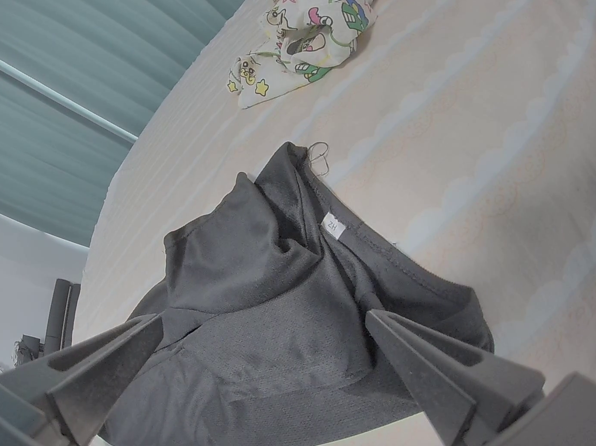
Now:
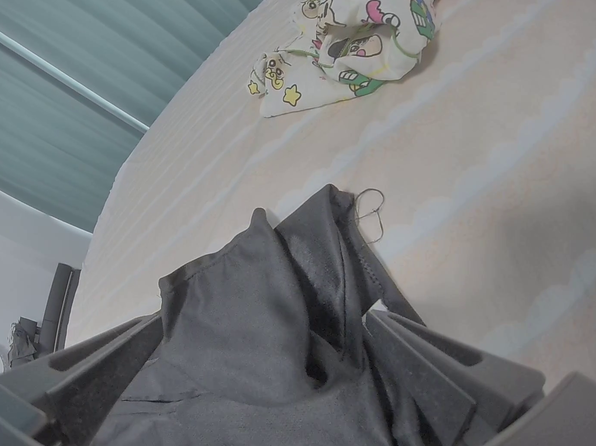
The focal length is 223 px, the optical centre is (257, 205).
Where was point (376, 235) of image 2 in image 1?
[324, 170]
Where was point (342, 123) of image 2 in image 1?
[299, 103]
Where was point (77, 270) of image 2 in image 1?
[76, 284]
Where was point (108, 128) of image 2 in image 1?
[98, 140]
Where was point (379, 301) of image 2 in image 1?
[329, 213]
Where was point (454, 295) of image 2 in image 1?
[381, 197]
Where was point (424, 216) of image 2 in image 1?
[355, 152]
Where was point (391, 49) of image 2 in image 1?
[330, 43]
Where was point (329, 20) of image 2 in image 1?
[284, 26]
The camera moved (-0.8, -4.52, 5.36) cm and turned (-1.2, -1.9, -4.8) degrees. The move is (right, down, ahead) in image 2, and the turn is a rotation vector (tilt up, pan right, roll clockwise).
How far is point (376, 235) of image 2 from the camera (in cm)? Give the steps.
Same point in image 1: (324, 170)
Lens distortion: too large to triangulate
Depth ≈ 12.6 cm
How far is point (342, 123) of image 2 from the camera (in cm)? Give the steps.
Same point in image 1: (299, 103)
Lens distortion: too large to triangulate
Depth ≈ 18.3 cm
